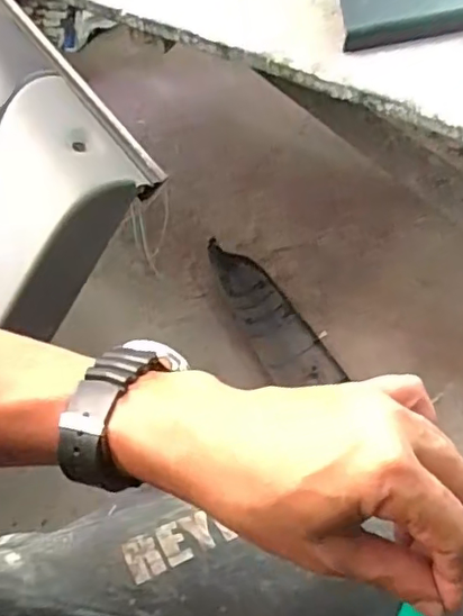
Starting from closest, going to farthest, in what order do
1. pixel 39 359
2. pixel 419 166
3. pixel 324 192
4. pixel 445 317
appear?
pixel 39 359 < pixel 419 166 < pixel 445 317 < pixel 324 192

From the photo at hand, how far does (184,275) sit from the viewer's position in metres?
0.891

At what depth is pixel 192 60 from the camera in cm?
100.1

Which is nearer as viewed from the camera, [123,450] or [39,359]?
[123,450]

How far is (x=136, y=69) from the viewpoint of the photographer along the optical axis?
107.9 centimetres

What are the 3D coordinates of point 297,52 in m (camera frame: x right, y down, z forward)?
(0.057, -0.221, 0.543)

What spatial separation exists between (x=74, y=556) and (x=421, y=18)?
1.629ft

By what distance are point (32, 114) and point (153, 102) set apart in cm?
61.9

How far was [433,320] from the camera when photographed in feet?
2.768

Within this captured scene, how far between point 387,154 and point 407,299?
21.6cm

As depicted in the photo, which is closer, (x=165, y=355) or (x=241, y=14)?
(x=165, y=355)

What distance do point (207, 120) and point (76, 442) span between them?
2.804 ft

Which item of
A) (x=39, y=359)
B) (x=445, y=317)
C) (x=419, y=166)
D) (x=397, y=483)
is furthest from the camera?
(x=445, y=317)

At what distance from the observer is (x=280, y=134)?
104.2 cm

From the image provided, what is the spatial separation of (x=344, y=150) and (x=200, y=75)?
0.258 metres

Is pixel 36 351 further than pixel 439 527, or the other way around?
pixel 36 351

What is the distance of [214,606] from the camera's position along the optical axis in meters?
0.376

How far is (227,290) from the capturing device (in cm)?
86.8

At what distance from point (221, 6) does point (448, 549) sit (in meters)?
0.490

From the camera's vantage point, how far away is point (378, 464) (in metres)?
0.246

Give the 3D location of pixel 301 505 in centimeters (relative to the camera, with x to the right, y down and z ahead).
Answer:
(2.8, 7.7, 25.3)

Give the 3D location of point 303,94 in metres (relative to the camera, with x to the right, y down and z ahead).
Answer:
(0.079, -0.233, 0.689)

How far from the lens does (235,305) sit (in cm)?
86.2
